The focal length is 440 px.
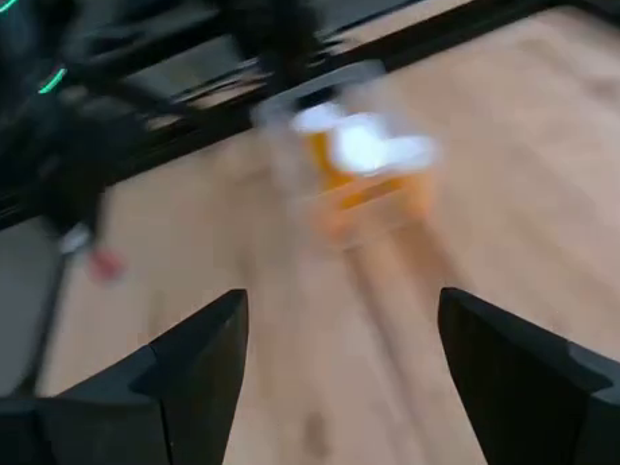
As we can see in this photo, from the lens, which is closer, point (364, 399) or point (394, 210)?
point (364, 399)

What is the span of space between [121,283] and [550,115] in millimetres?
504

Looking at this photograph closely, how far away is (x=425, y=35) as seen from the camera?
0.64 metres

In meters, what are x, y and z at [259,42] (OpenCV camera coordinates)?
(-0.065, -0.246, 0.562)

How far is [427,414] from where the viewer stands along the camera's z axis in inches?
11.81

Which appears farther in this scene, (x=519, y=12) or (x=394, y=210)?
(x=519, y=12)

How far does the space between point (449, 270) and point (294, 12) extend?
36.7 cm

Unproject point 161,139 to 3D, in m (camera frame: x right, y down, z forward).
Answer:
(-0.224, -0.140, 0.654)

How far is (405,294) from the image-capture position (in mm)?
370

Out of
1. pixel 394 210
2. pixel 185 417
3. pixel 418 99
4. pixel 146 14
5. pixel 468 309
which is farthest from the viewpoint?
pixel 146 14

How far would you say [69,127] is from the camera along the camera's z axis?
0.31m

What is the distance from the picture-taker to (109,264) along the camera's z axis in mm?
494

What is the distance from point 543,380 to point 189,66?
98.8 cm

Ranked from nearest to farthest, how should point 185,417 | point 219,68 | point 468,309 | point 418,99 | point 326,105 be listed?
point 185,417 < point 468,309 < point 326,105 < point 418,99 < point 219,68

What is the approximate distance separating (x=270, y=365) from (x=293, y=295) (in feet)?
0.23

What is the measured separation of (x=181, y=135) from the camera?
25.32 inches

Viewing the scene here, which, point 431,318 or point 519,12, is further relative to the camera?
point 519,12

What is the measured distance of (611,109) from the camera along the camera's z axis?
445mm

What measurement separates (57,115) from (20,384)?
0.29 m

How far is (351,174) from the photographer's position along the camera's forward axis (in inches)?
14.13

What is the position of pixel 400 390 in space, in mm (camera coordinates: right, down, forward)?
(66, 114, 317)

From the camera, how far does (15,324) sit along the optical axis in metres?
0.49

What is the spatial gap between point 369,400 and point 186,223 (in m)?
0.32
